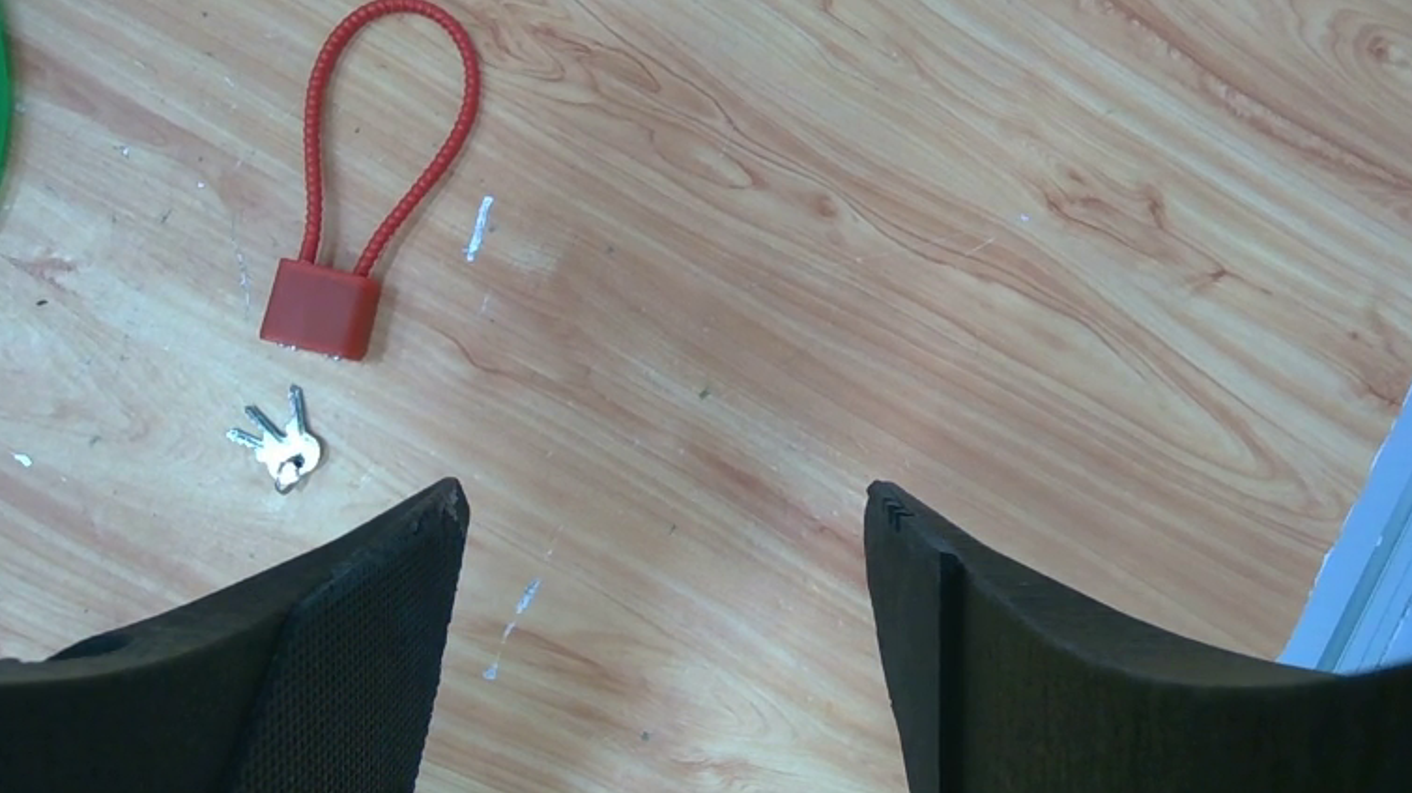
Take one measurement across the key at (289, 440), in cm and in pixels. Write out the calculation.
Real size ≈ 3.0 cm
Edge pixels: (259, 408), (314, 467)
Size in pixels = √((314 − 259)² + (467 − 408)²) = 81 px
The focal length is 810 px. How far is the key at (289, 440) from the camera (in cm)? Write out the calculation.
Distance = focal length × real size / size in pixels = 810 × 3.0 / 81 = 30.0 cm
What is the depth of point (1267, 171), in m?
0.339
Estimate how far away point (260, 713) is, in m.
0.078
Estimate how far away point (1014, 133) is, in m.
0.329
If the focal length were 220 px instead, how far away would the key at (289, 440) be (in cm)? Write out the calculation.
Distance = focal length × real size / size in pixels = 220 × 3.0 / 81 = 8.1 cm
